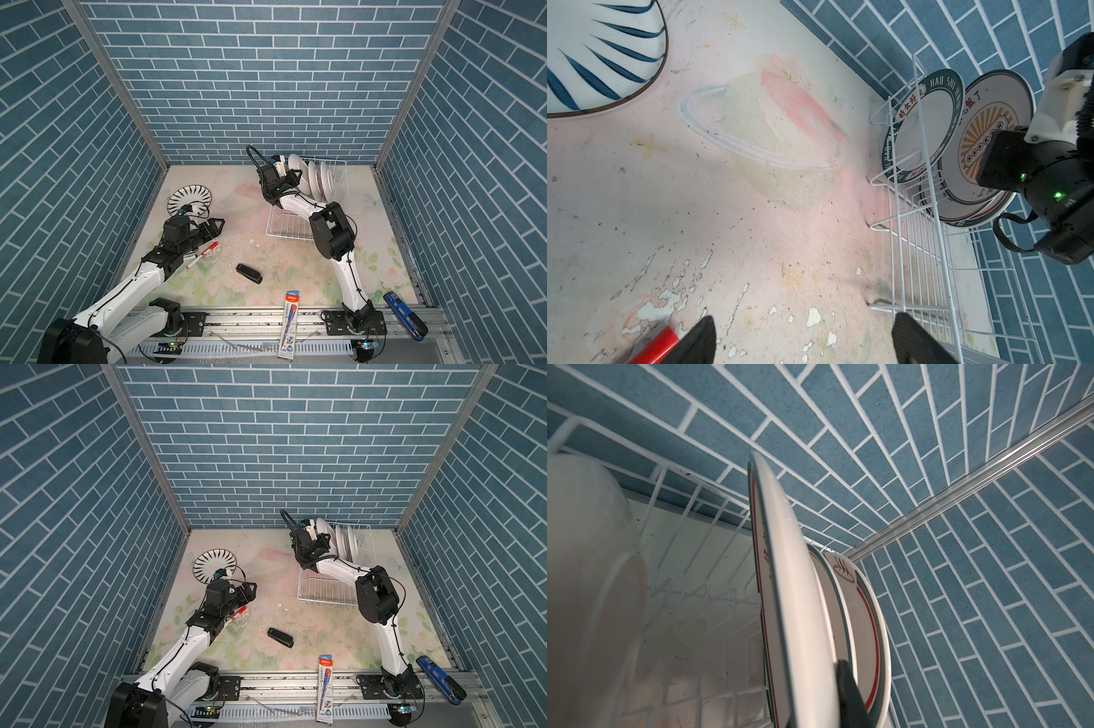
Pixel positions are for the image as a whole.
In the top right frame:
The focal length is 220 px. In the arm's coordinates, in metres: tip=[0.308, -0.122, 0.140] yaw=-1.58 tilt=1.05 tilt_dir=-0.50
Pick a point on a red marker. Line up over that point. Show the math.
Red marker: at (649, 349)
Where the gripper would land: (701, 312)
Offset right in the picture: about -0.034 m
Offset up in the picture: about -0.020 m
Picture right, in the arm's axes = (cos(yaw), sin(yaw)) = (cos(-1.58), sin(-1.58)) = (-0.009, -1.000)
Picture up, in the arm's axes = (-sin(yaw), cos(yaw)) = (1.000, -0.009)
Move = offset right * picture right + offset up * picture up = -0.034 * (-0.009, -1.000) + (-0.020) * (1.000, -0.009) = (-0.020, 0.034) m
Goal = tip + move = (0.308, -0.122) + (-0.020, 0.034) = (0.288, -0.088) m
Length of the move = sqrt((-0.020)^2 + 0.034^2) = 0.039 m
Lined up already (within 0.02 m)? 0.039 >= 0.02, so no
